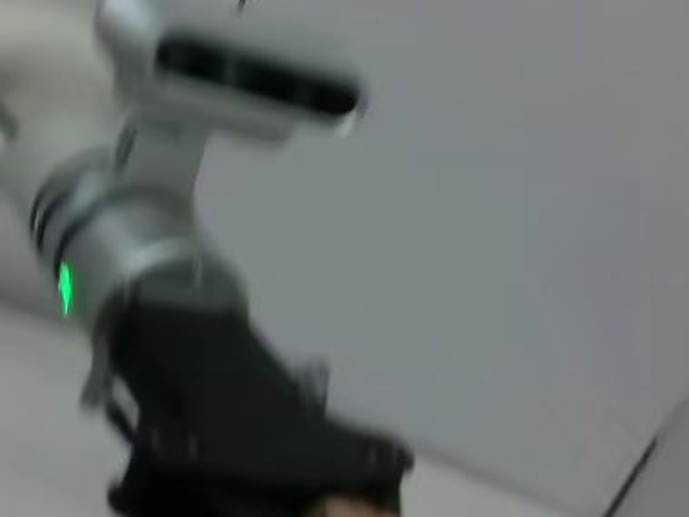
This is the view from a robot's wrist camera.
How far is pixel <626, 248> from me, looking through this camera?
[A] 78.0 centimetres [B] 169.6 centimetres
A
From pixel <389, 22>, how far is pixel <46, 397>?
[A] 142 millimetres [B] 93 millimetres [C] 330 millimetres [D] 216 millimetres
C
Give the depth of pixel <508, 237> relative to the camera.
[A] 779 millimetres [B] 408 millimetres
A
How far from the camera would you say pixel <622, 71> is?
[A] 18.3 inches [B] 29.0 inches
B
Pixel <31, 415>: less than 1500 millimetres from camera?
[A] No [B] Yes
B
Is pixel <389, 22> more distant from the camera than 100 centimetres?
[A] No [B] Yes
A
